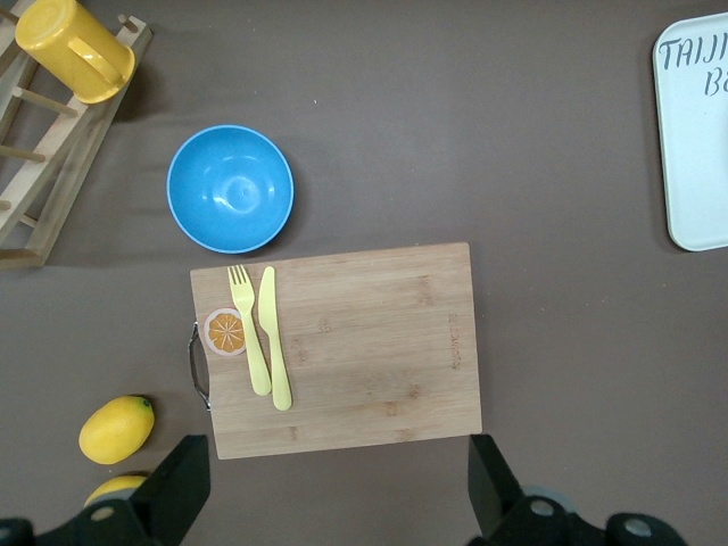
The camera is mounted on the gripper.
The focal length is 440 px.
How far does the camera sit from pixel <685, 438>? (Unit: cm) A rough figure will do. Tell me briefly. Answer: Relative to the camera, pixel <685, 438> sits at a depth of 56 cm.
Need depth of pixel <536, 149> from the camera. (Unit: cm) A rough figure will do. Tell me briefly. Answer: The z-distance from the camera to pixel <536, 149> is 52 cm.
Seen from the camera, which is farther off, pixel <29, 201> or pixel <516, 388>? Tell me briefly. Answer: Comparing pixel <29, 201> with pixel <516, 388>, the object at greater depth is pixel <516, 388>.
